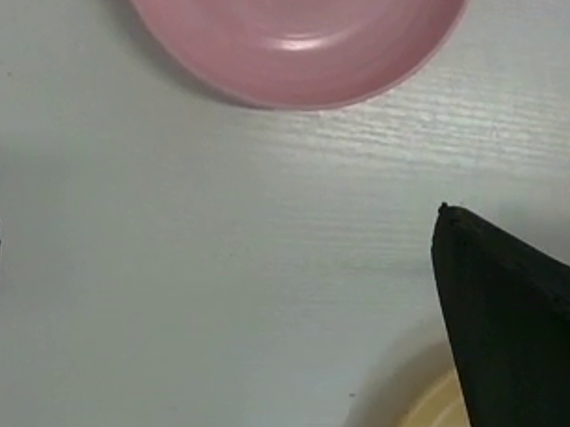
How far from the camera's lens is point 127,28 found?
1.203 ft

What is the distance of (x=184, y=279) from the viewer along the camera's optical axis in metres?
0.392

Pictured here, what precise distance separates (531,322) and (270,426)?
331mm

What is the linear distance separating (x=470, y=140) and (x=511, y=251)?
31.5 centimetres

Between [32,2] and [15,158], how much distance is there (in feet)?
0.262

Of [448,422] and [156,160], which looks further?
[448,422]

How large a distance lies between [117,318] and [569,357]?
0.321 m

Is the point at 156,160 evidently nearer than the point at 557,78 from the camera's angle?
Yes

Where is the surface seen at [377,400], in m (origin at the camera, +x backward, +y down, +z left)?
(-0.428, 0.104, -0.052)

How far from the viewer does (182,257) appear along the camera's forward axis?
15.38 inches

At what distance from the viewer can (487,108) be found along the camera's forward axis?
41.9cm

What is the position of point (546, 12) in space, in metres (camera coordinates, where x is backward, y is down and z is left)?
(-0.420, -0.118, -0.153)

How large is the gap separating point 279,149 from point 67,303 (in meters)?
0.137

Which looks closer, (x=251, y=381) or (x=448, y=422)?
(x=251, y=381)

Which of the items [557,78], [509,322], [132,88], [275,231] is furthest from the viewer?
[557,78]

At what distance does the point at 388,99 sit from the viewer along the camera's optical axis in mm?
406

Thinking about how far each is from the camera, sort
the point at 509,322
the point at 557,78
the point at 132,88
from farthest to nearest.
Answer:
the point at 557,78, the point at 132,88, the point at 509,322

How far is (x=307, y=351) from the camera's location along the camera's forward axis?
1.359 ft

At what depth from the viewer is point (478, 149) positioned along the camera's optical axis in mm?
422

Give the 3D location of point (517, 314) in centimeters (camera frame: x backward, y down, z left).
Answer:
(-10.9, 1.4, -3.3)

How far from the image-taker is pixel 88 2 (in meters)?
0.361

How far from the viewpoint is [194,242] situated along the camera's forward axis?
0.391m

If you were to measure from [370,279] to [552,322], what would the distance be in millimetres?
321
